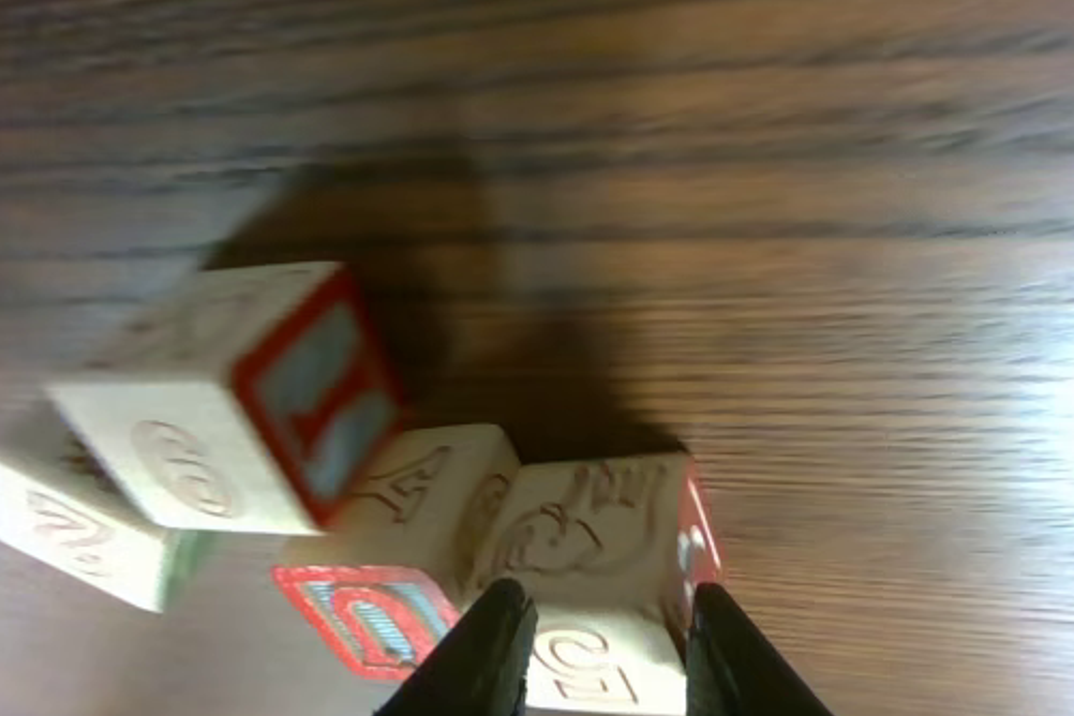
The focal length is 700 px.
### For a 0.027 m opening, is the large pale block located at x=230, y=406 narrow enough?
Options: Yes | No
No

